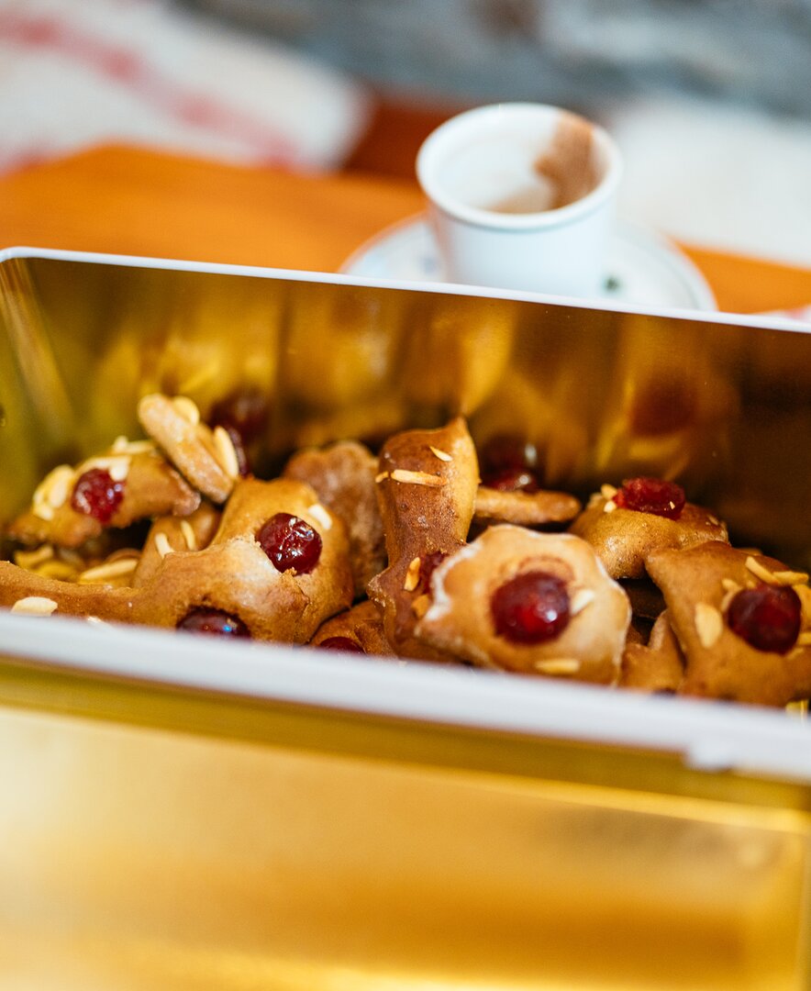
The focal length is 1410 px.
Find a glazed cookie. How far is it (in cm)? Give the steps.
Position in the image: (422, 522)
Endpoints: (398, 653), (441, 428)
Size in the image = √((441 - 398)² + (653 - 428)²) = 229 px
Real size ≈ 5.9 cm
Distance from the camera = focal length × real size / size in the image = 1410 × 5.9 / 229 = 36.3 cm
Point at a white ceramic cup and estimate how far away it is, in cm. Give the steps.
Position in the image: (522, 198)
Endpoints: (428, 135), (605, 256)
Size in the image = √((605 - 428)² + (256 - 135)²) = 214 px
Real size ≈ 6.7 cm
Distance from the camera = focal length × real size / size in the image = 1410 × 6.7 / 214 = 44.1 cm
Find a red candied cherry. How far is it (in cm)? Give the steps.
Position in the image: (531, 607)
Endpoints: (494, 621), (568, 594)
Size in the image = √((568 - 494)² + (621 - 594)²) = 79 px
Real size ≈ 1.9 cm
Distance from the camera = focal length × real size / size in the image = 1410 × 1.9 / 79 = 33.9 cm
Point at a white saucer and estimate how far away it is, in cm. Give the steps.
Position in the image: (626, 265)
Endpoints: (356, 250), (703, 277)
Size in the image = √((703 - 356)² + (277 - 250)²) = 348 px
Real size ≈ 11.9 cm
Distance from the camera = focal length × real size / size in the image = 1410 × 11.9 / 348 = 48.2 cm
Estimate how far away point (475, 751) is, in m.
0.333
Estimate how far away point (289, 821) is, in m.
0.351
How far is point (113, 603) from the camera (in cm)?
35.5
